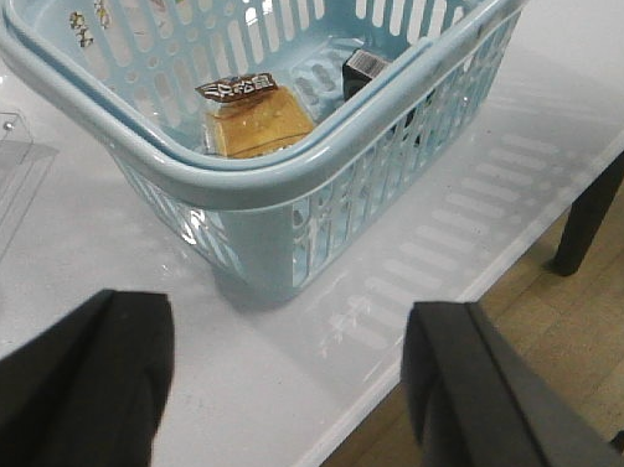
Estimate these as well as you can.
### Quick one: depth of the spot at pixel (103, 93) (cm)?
Around 28.0 cm.

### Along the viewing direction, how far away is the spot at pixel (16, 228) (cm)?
47.0 cm, roughly.

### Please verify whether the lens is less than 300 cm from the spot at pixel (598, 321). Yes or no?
Yes

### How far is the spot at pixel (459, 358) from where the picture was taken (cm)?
Somewhere near 9.6 cm.

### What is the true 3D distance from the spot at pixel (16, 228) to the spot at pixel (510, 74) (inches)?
The distance is about 16.9 in.

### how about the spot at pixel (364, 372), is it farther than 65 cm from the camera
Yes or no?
No

